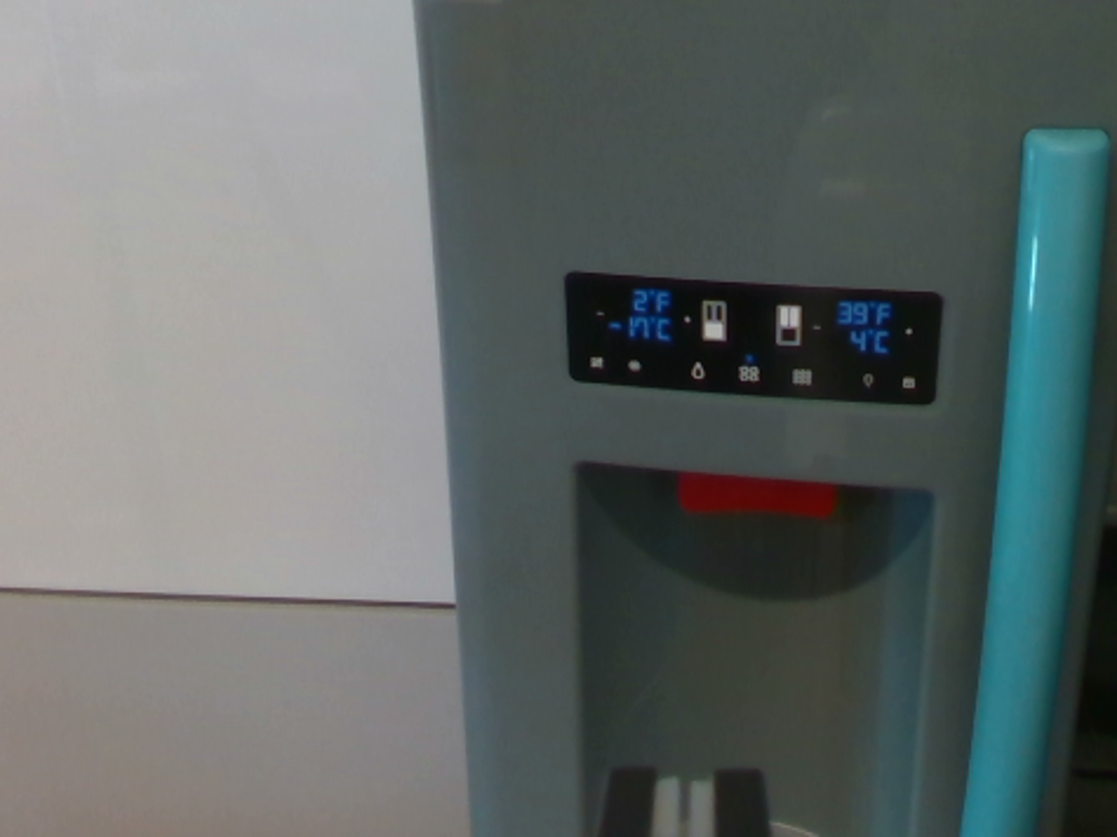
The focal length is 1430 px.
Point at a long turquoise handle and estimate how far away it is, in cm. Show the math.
Pixel: (1066, 163)
Edges: (997, 501), (1077, 508)
Apparent span = √((1077 − 997)² + (508 − 501)²) = 80 px
Real span ≈ 1.9 cm
Depth = focal length × real span / apparent span = 1430 × 1.9 / 80 = 34.0 cm
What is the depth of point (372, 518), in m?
0.628
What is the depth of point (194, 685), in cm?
65.3
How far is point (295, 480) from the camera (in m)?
0.625
